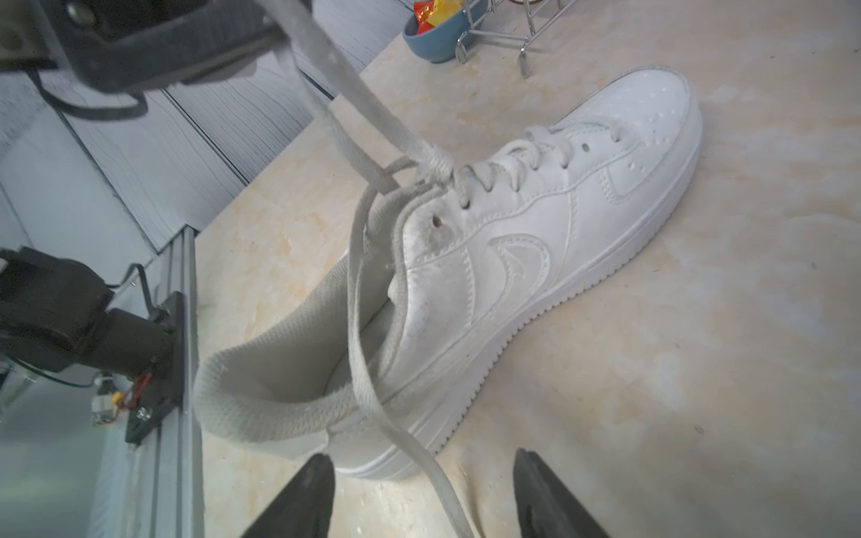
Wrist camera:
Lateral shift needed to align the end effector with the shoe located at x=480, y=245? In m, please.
About 0.021 m to the right.
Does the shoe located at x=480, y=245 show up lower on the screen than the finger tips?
No.
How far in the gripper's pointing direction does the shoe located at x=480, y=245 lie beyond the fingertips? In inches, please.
About 1.9 in along the axis.
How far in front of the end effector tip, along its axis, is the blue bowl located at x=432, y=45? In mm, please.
394 mm in the pointing direction.
